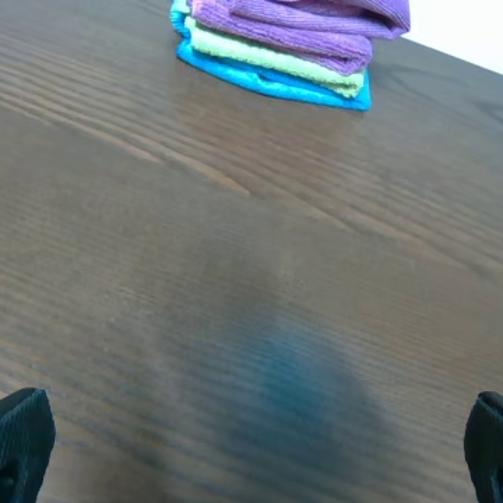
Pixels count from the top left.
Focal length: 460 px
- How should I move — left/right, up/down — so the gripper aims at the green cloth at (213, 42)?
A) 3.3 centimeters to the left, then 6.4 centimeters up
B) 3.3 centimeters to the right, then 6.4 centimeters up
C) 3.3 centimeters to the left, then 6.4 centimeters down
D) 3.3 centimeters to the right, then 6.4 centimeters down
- A) 3.3 centimeters to the left, then 6.4 centimeters up
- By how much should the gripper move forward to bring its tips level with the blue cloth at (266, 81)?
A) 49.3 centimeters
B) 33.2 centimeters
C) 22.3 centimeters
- B) 33.2 centimeters
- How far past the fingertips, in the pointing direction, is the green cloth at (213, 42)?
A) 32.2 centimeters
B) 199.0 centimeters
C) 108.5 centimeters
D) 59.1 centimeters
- A) 32.2 centimeters
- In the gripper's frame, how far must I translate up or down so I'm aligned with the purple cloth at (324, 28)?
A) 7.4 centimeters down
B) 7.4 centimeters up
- B) 7.4 centimeters up
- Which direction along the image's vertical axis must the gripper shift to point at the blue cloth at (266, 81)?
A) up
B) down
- A) up
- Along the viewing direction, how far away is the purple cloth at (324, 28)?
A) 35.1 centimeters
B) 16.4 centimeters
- A) 35.1 centimeters
